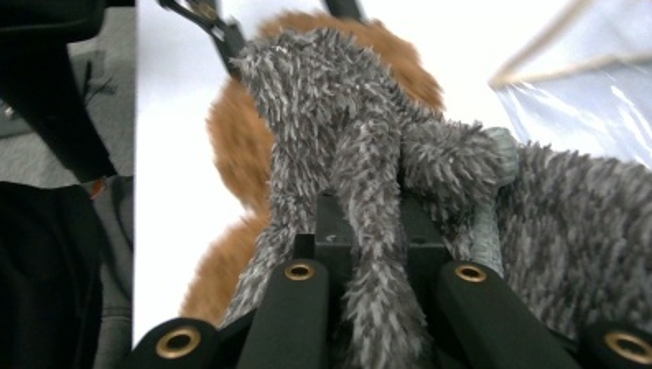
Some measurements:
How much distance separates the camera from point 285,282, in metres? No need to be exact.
0.07 m.
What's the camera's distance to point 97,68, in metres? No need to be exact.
1.30 m.
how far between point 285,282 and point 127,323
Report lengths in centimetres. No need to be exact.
31 cm.
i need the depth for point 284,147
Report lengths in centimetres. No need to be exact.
11 cm.
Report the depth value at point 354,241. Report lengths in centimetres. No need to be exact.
8 cm.
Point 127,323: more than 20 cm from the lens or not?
Yes.
